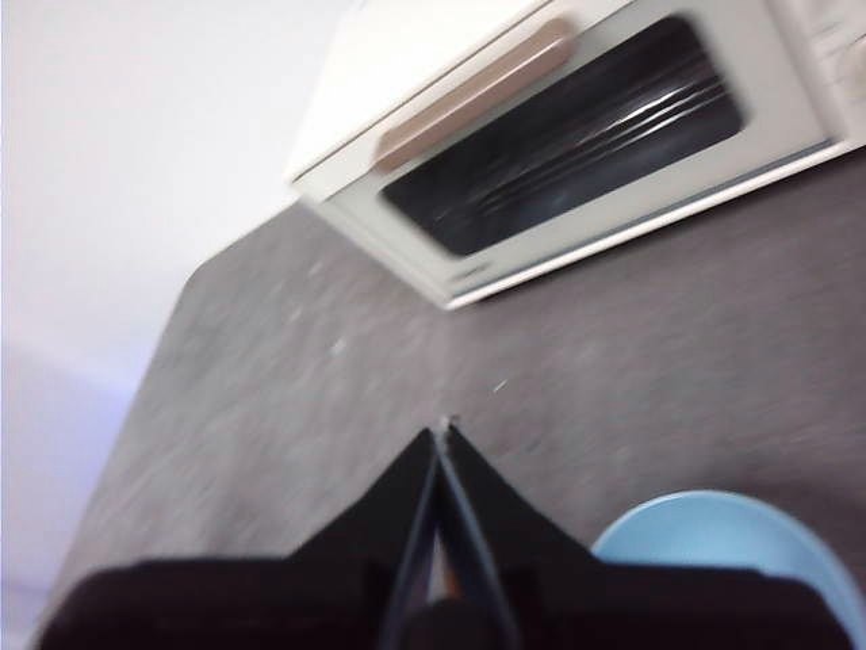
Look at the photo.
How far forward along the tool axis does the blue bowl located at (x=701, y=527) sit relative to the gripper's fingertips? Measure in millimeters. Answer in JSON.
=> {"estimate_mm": 112}
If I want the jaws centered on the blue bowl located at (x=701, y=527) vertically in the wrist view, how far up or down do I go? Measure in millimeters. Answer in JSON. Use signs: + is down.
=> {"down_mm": 116}
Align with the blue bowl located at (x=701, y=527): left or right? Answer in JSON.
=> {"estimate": "right"}
